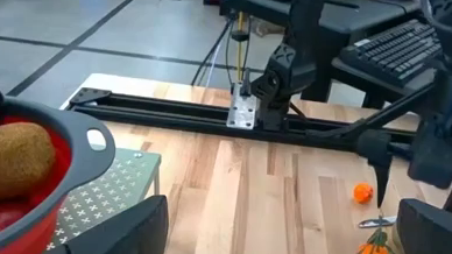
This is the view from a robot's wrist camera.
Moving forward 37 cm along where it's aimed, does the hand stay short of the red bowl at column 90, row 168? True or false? False
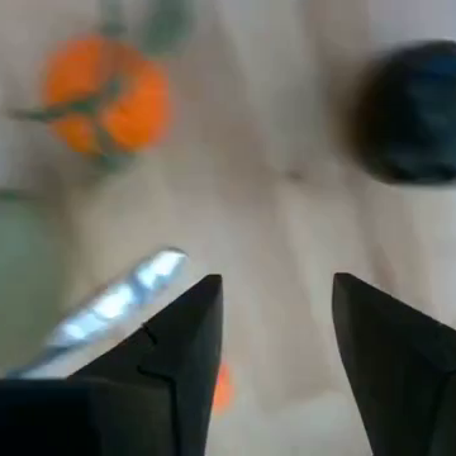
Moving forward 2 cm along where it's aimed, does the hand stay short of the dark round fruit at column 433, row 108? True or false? True
